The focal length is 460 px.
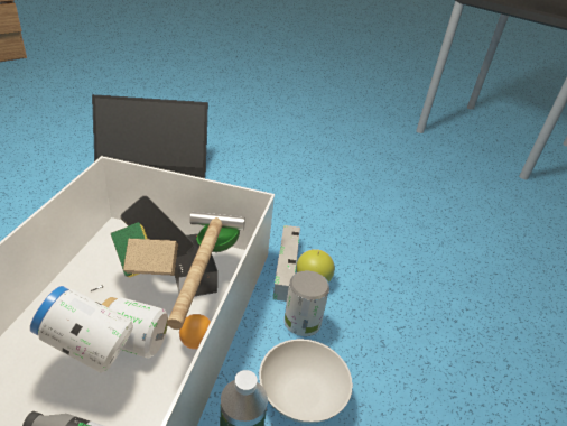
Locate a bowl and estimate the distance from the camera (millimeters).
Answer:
(305, 380), 802 millimeters

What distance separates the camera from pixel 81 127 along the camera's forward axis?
1.467 meters

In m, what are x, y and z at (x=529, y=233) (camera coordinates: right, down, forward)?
(0.645, 0.055, 1.243)

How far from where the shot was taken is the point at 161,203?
1045 millimetres

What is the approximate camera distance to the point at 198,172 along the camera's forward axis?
1299 mm

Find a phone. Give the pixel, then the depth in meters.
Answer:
(156, 224), 0.931 meters

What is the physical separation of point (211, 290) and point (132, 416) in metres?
0.290

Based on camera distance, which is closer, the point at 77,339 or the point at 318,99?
the point at 77,339

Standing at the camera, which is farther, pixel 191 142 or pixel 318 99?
pixel 318 99

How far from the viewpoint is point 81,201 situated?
3.169 feet

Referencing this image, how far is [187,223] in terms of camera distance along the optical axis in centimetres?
106.1

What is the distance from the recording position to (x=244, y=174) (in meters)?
1.337

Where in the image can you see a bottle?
(242, 415)

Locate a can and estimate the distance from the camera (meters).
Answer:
(306, 303), 0.825 meters

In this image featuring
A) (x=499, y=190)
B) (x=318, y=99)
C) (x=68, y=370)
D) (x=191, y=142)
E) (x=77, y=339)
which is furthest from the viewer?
(x=318, y=99)

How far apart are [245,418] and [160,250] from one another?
354 millimetres

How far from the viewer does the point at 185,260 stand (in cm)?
92.5

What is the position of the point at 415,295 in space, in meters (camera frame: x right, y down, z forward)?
(0.283, 0.178, 1.009)

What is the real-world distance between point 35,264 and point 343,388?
0.611 meters

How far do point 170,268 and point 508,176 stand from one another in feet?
3.740

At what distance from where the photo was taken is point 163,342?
2.734 ft
